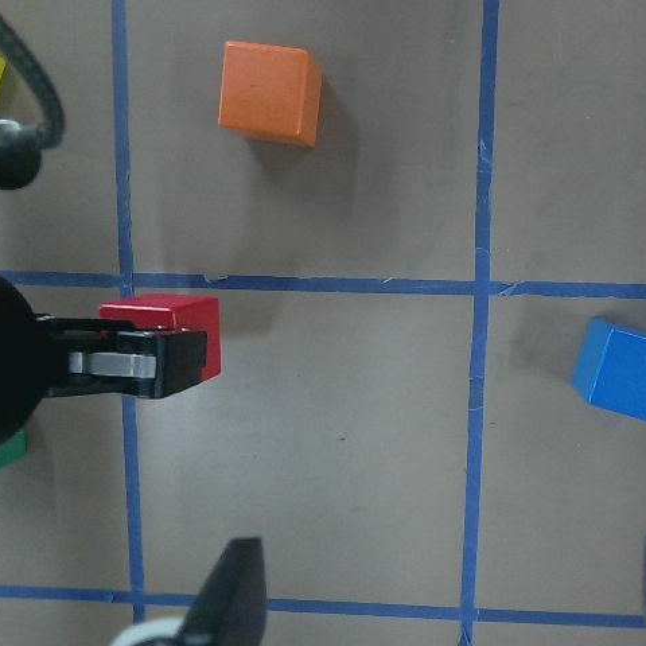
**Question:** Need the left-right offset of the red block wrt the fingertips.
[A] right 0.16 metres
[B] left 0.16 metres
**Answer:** [B] left 0.16 metres

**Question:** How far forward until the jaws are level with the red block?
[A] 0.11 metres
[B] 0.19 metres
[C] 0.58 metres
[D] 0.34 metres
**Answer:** [B] 0.19 metres

